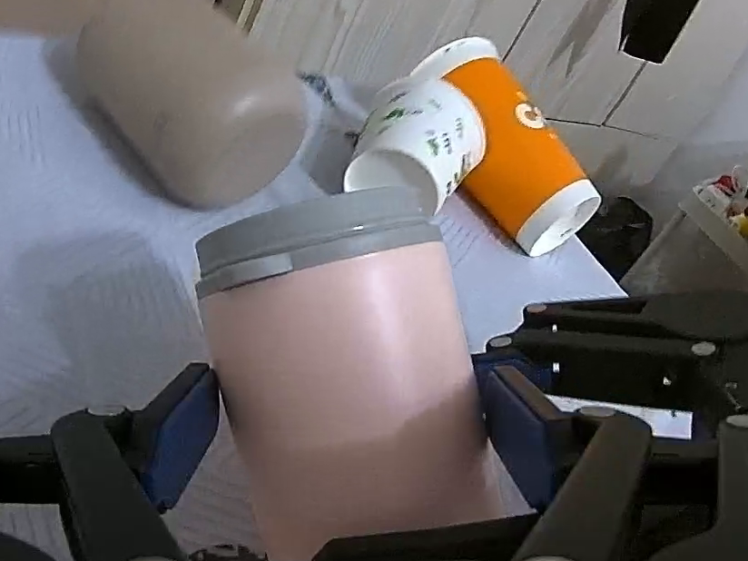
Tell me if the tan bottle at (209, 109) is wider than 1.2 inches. yes
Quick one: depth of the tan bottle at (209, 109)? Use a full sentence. Measured from the camera, the tan bottle at (209, 109) is 10.9 inches away.
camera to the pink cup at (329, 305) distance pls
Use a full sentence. The range from the camera to the pink cup at (329, 305) is 5.4 inches.
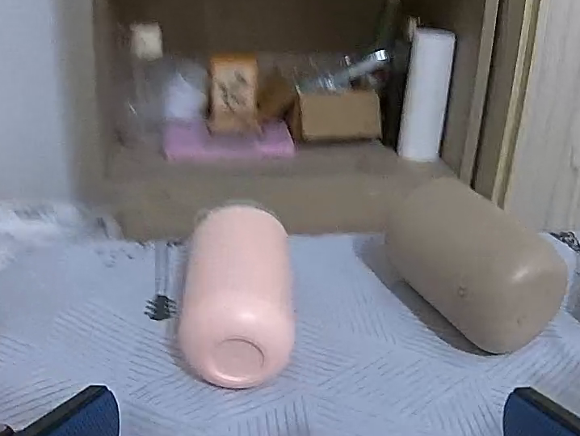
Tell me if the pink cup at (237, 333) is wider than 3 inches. no
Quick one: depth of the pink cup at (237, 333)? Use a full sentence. Measured from the camera, the pink cup at (237, 333) is 11.7 inches away.
